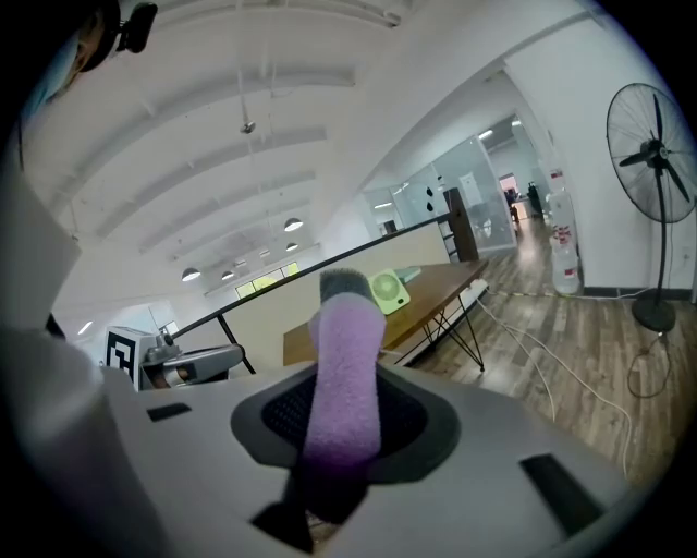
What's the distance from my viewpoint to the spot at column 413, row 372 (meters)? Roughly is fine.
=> 0.08 meters, roughly.
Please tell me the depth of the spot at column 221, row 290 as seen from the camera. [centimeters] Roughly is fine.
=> Maybe 489 centimeters.
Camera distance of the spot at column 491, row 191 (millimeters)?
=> Approximately 2399 millimeters.
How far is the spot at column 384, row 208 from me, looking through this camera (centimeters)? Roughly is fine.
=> Its depth is about 427 centimeters.
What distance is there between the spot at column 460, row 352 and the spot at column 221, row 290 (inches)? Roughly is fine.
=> Close to 261 inches.
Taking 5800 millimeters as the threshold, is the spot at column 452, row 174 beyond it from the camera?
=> no
